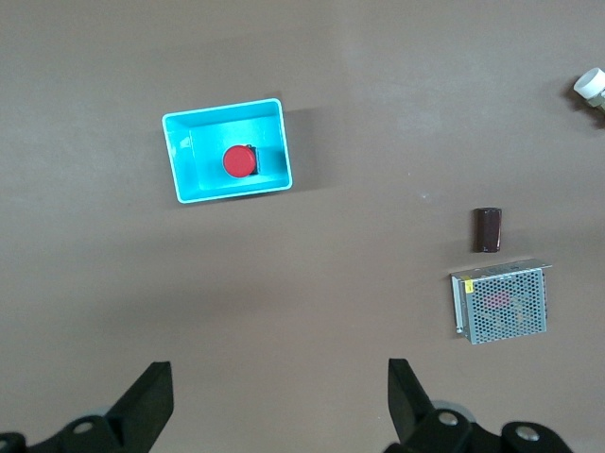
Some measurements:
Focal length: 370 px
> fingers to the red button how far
Measured at the fingertips, my distance to the red button is 0.319 meters.
